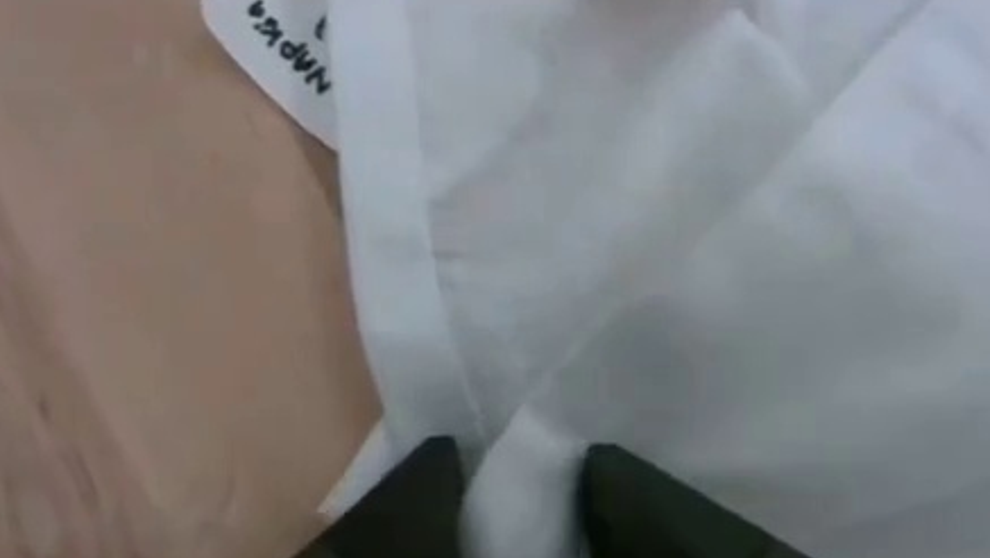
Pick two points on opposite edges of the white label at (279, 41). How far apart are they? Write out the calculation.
True span ≈ 1.4 cm
Edges: (225, 45), (324, 38)
Span in pixels = √((324 − 225)² + (45 − 38)²) = 99 px
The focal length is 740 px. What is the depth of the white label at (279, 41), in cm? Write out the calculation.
Depth = focal length × true span ÷ span in pixels = 740 × 1.4 ÷ 99 = 10.5 cm
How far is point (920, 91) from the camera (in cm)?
12.1
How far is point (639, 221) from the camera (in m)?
0.109
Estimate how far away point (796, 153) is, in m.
0.113
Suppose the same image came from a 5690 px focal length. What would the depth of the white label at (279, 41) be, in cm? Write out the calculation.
Depth = focal length × true span ÷ span in pixels = 5690 × 1.4 ÷ 99 = 80.5 cm
